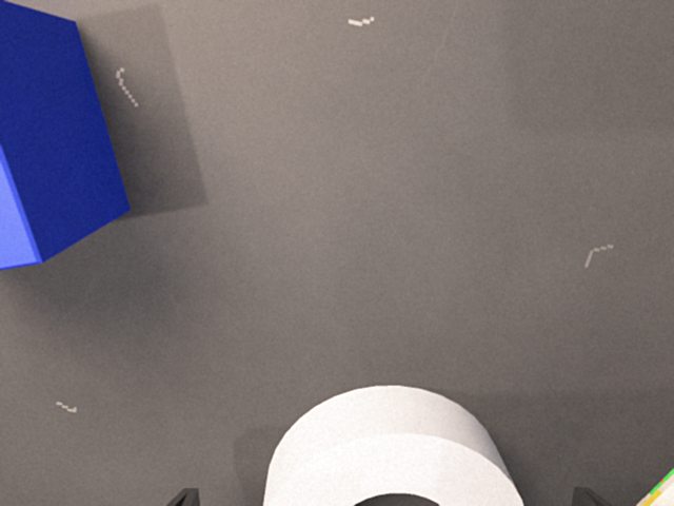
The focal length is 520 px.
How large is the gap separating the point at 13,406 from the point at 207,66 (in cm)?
9.5

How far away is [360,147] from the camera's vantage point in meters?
0.112

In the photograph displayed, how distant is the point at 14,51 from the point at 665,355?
0.151 meters

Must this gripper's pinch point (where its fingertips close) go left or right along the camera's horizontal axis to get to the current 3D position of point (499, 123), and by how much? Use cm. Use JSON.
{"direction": "right", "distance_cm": 2.4}

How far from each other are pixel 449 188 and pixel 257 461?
0.277 ft

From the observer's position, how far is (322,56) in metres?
0.107

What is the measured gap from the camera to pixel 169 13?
4.07 inches

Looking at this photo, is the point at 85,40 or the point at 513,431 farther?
the point at 513,431

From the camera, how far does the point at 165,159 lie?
11.2cm

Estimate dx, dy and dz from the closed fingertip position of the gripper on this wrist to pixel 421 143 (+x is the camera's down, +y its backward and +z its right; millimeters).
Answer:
(-79, 4, 7)

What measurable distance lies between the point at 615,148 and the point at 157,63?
0.325 feet

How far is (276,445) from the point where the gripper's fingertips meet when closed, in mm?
32

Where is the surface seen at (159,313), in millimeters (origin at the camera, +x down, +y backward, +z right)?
(14, -122, -42)

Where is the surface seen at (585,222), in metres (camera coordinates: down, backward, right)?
(-0.007, -0.118, 0.057)

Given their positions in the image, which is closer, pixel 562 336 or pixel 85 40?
pixel 85 40

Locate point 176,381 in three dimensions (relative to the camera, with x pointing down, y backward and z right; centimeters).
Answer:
(3.1, -12.7, -3.9)

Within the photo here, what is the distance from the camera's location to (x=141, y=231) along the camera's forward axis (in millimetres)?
116

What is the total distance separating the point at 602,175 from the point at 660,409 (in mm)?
65

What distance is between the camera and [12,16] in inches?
3.20

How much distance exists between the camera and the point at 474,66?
108 millimetres

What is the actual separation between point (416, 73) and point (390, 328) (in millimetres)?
58

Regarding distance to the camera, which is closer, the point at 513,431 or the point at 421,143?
the point at 421,143

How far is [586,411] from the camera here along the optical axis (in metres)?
0.133

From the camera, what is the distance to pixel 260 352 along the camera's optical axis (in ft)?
0.413
